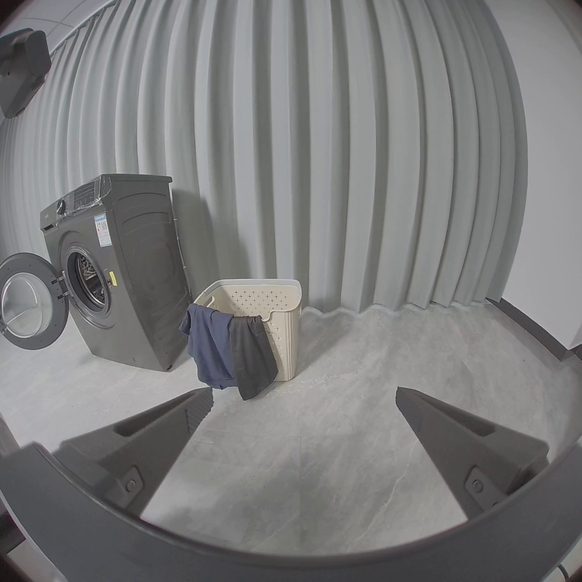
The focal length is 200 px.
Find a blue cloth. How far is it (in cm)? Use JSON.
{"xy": [204, 326], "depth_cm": 60.9}
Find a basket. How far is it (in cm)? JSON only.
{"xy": [274, 300], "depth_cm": 85.8}
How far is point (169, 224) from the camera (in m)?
0.806
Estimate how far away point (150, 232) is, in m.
0.680
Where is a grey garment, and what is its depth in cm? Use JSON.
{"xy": [254, 364], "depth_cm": 63.7}
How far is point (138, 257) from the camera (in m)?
0.618
